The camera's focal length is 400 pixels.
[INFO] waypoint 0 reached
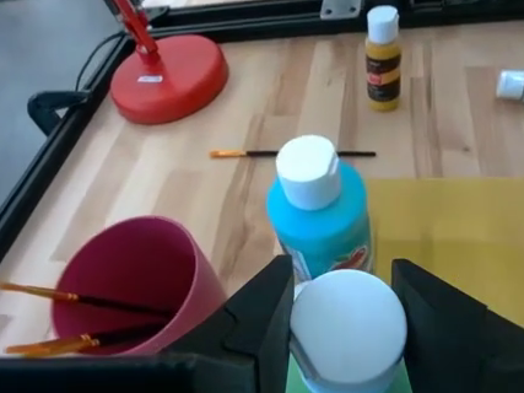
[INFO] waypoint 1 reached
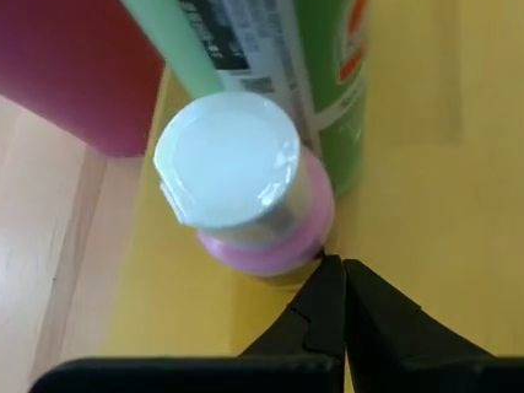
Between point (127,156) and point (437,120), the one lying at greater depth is point (127,156).
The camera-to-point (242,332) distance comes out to 6 inches.
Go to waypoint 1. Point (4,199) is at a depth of 8 inches.
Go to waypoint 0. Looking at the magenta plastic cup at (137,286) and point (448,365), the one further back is the magenta plastic cup at (137,286).
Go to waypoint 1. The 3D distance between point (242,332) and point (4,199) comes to 5 inches.
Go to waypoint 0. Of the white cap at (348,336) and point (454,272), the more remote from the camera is point (454,272).
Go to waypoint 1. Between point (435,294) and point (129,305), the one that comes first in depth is point (435,294).
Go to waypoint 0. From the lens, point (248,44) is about 21 inches away.
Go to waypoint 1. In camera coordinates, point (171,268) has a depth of 7 inches.
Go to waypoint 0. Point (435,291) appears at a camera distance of 3 inches.
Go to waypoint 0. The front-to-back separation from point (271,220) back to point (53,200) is 10 inches.
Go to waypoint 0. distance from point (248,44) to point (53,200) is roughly 12 inches
